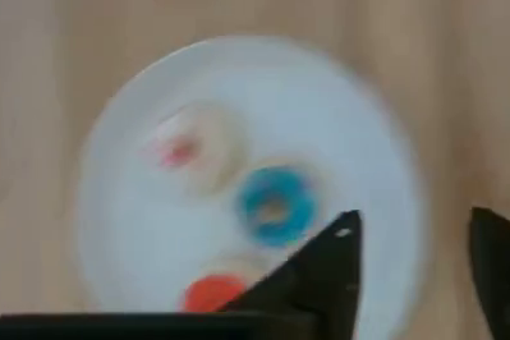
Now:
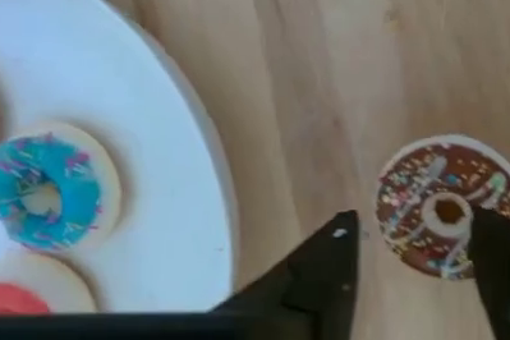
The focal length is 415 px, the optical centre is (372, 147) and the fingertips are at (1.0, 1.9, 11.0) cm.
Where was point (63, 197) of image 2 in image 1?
[290, 209]
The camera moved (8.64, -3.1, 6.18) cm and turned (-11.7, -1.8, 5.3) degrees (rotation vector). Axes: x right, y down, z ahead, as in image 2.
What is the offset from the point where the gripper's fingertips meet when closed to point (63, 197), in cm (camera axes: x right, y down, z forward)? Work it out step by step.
In image 1: (290, 209)
Lens distortion: small
With the camera's turn undone = (290, 209) rotated by (11.7, 1.8, -5.3) degrees = (306, 130)
Parallax in x = 306 − 63 = 243 px
Pixels from centre = 306 − 372 = -66 px
Depth = (focal length × move right − pixels from centre × move ahead) / parallax = (415 × 8.64 − (-66) × 6.18) / 243 = (3585.6 − (-407.88)) / 243 = 3993.48 / 243 = 16.4 cm
Right of the camera ≈ -12.4 cm
Down from the camera ≈ 2.0 cm
Offset = (right, down, depth) − fingertips = (-12.4, 2.0, 16.4) − (1.0, 1.9, 11.0) = (-13.4, 0.1, 5.4) cm
Would closing now pinch that exact spot? no
